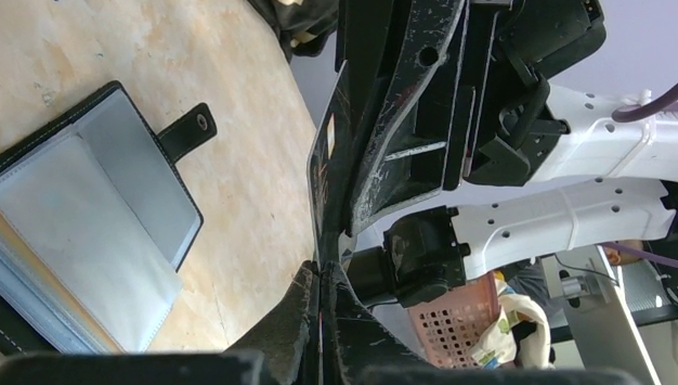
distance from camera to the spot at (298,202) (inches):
20.6
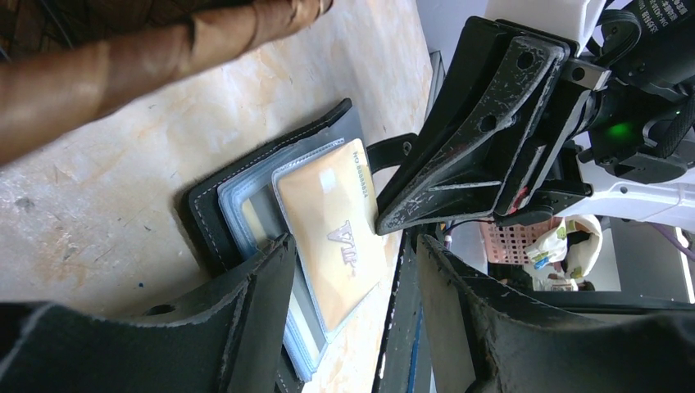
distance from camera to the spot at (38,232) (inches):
3.3
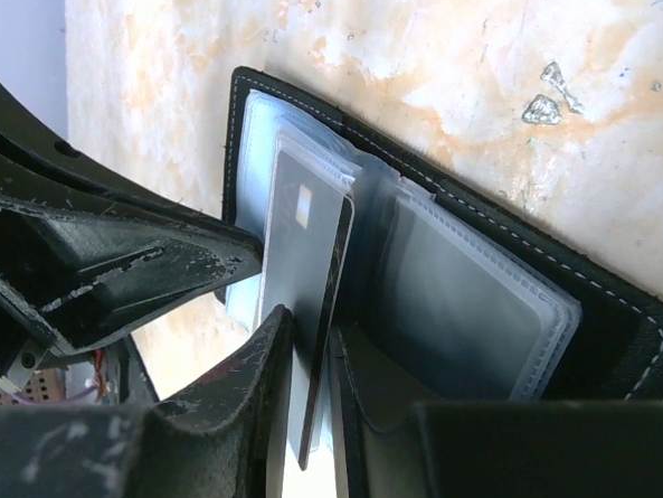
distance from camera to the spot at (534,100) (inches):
3.8
